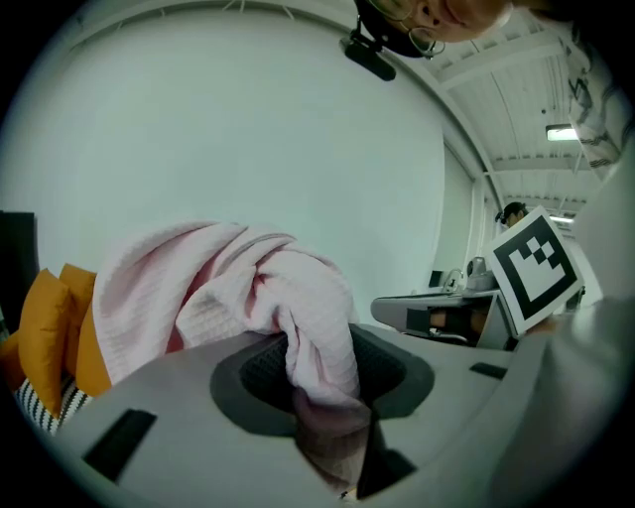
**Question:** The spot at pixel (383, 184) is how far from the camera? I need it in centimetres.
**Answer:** Roughly 79.4 centimetres.

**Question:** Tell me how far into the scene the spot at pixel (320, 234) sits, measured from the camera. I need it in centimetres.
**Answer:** Somewhere near 70.0 centimetres.

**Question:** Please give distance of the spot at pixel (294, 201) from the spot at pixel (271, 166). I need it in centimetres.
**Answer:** About 18.3 centimetres.

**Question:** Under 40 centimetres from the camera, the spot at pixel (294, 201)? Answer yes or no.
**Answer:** No

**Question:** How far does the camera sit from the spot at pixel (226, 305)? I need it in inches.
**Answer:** Somewhere near 3.3 inches.

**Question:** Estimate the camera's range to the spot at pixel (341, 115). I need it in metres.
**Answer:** Close to 0.634 metres.

